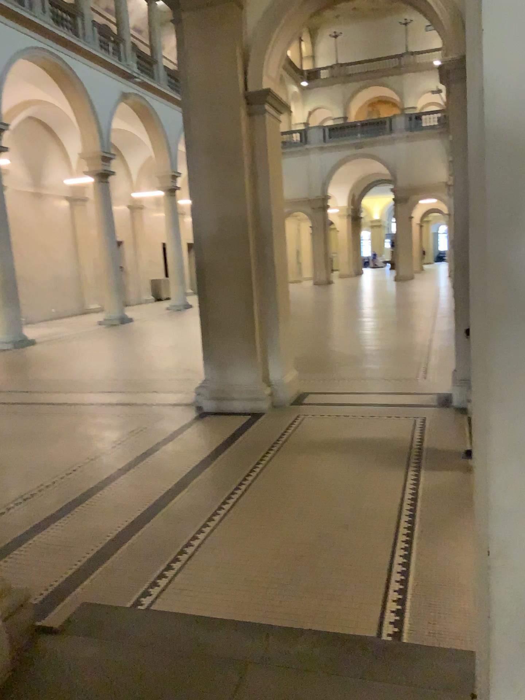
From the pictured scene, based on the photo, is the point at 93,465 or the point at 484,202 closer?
the point at 484,202

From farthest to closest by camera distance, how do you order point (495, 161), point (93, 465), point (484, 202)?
point (93, 465), point (484, 202), point (495, 161)

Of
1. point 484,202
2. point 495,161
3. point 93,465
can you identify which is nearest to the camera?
point 495,161

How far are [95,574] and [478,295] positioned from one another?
2.47 m

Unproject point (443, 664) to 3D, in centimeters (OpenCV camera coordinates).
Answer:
(67, 118, 213)

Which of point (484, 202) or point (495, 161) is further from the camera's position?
point (484, 202)

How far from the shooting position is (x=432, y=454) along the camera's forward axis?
4312mm

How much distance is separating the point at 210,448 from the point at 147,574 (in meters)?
2.00

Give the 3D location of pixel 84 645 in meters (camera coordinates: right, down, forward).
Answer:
(-0.73, 1.26, 2.42)

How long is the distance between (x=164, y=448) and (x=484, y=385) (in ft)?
13.3

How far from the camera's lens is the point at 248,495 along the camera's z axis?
3820mm

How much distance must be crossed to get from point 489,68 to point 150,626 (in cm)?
243

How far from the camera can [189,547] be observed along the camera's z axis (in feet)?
10.4

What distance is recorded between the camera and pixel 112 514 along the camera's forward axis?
3646 mm

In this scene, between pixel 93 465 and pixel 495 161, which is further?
pixel 93 465

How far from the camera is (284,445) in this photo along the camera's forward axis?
477cm

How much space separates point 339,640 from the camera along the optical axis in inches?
91.6

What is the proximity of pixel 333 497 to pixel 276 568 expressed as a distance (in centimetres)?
88

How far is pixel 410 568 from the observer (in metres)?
2.78

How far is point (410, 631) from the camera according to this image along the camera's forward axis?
2.33 meters

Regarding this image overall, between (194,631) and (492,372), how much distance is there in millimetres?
1924

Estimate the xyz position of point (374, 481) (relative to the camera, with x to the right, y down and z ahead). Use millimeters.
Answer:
(753, 923, 3863)

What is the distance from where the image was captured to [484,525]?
3.97ft
